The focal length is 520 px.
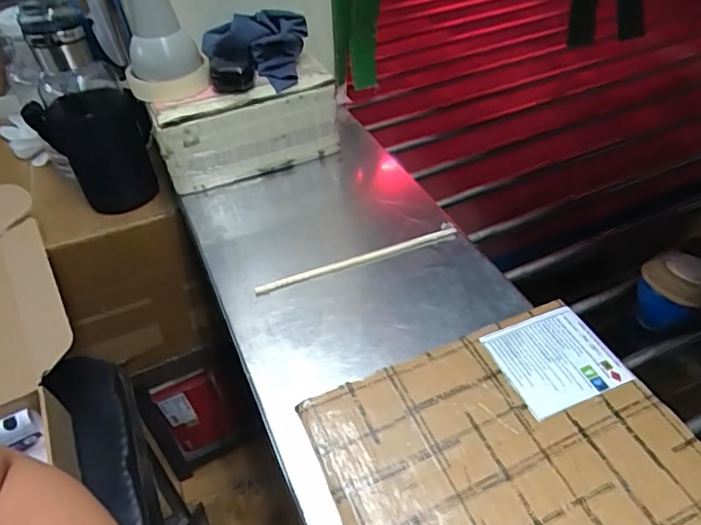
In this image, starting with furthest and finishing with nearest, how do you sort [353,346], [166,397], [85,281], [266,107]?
1. [166,397]
2. [85,281]
3. [266,107]
4. [353,346]

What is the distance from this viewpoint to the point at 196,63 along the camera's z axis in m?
0.547

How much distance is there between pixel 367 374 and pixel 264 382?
0.078m

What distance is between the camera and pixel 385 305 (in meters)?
0.438

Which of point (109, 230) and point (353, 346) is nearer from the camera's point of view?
point (353, 346)

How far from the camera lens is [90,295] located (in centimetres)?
70.5

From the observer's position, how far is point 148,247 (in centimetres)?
69.4

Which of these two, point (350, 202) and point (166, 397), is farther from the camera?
point (166, 397)

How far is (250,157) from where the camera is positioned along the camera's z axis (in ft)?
1.845

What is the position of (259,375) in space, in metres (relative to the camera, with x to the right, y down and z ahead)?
(-0.070, 0.087, 0.398)

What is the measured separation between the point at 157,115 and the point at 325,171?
197 mm

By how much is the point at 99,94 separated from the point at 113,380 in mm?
357

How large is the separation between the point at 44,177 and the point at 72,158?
0.451 ft

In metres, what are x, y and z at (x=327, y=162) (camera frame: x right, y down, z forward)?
(-0.027, -0.118, 0.608)

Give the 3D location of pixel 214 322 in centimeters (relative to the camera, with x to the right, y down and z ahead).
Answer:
(-22.2, 9.8, 84.4)

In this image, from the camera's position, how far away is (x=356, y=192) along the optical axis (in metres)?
0.632

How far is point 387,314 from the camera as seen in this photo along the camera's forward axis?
43.1 cm

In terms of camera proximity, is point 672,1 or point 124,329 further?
point 672,1

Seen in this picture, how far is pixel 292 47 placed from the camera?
0.561m

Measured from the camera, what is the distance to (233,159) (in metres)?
0.551

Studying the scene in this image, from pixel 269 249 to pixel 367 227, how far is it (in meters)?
0.126

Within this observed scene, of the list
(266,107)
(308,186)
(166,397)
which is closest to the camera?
(266,107)

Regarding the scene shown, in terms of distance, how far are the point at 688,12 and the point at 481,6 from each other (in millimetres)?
386
